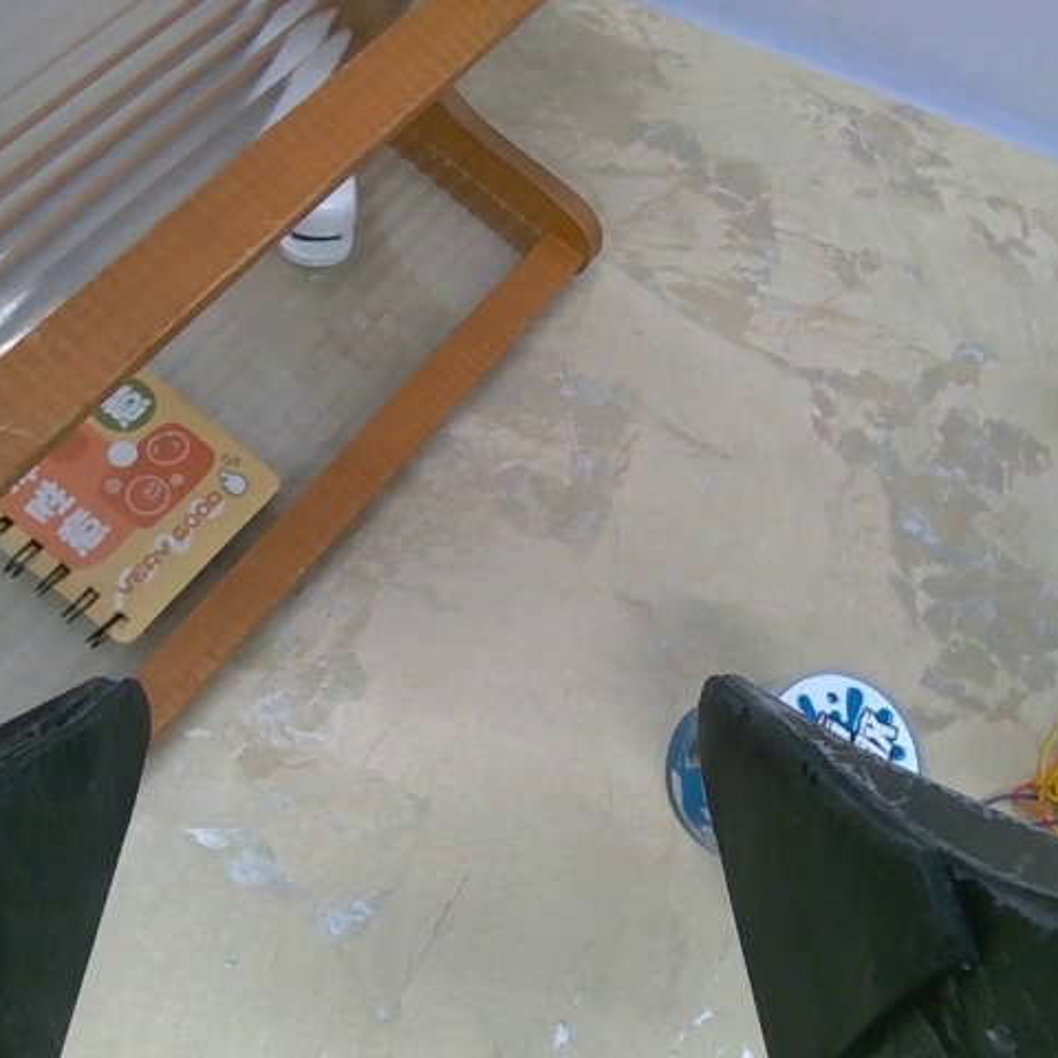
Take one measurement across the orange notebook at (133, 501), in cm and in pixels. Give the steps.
True span ≈ 7.8 cm
Opposite edges: (50, 587), (210, 423)
Apparent span = √((210 - 50)² + (587 - 423)²) = 229 px
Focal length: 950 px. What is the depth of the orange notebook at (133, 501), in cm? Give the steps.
Depth = focal length × true span / apparent span = 950 × 7.8 / 229 = 32.4 cm
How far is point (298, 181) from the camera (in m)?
0.23
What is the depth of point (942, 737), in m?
0.40
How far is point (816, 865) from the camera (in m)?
0.10
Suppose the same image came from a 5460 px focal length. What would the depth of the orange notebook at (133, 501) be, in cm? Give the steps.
Depth = focal length × true span / apparent span = 5460 × 7.8 / 229 = 186.0 cm
